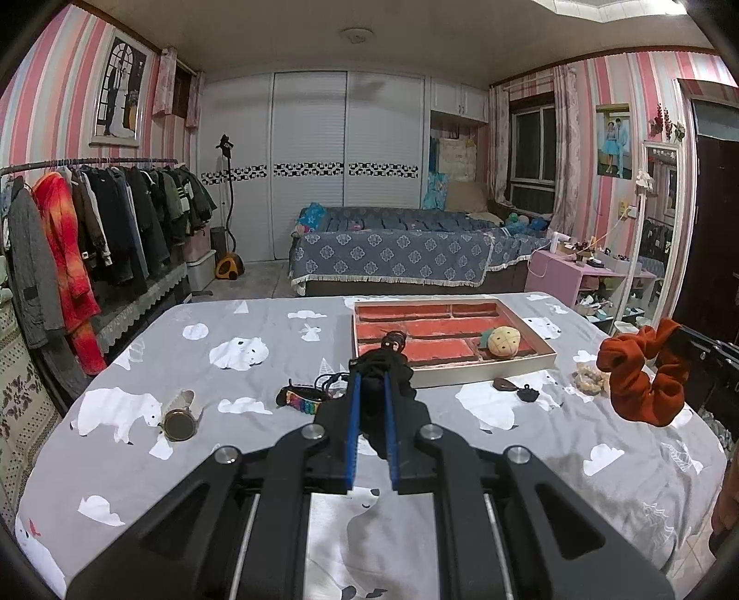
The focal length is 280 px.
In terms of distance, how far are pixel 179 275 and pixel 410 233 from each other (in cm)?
203.3

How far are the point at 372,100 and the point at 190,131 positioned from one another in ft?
7.753

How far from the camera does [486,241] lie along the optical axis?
1779mm

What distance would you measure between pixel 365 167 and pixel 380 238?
2123mm

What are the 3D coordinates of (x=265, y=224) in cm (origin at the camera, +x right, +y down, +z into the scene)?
(-133.6, -100.2, 336.5)

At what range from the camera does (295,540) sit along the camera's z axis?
0.038m

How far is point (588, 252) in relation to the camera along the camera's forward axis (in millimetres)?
1665

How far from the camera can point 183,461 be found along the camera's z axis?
0.238 metres

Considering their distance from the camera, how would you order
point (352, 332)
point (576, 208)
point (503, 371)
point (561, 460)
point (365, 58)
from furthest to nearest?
point (365, 58), point (576, 208), point (352, 332), point (503, 371), point (561, 460)

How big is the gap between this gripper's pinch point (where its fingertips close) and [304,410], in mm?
249

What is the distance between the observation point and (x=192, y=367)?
40.1 cm

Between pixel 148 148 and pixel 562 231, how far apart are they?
13.180ft

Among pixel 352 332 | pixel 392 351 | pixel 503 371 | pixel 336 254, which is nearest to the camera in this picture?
pixel 392 351

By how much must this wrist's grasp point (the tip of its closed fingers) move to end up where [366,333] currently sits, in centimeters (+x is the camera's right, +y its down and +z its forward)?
(-0.6, 2.3, 40.0)

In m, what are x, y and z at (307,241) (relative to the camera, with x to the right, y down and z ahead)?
(-0.360, -0.356, 1.584)

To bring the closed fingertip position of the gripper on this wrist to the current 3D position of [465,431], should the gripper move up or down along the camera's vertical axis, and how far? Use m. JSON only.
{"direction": "down", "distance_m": 0.124}

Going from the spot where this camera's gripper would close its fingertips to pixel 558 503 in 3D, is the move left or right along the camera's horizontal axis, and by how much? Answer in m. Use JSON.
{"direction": "right", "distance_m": 0.043}

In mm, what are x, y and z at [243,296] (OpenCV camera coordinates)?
(-1222, -67, 2562)

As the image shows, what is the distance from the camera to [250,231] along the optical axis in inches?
131.92

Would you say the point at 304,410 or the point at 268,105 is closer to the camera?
the point at 304,410

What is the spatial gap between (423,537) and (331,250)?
1.557 m

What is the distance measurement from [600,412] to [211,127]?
4148 mm

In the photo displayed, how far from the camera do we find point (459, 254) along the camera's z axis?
5.818 feet

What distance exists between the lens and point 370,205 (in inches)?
138.65

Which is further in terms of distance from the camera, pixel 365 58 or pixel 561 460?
pixel 365 58

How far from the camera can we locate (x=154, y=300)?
1685mm

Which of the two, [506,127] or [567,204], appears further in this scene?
[506,127]
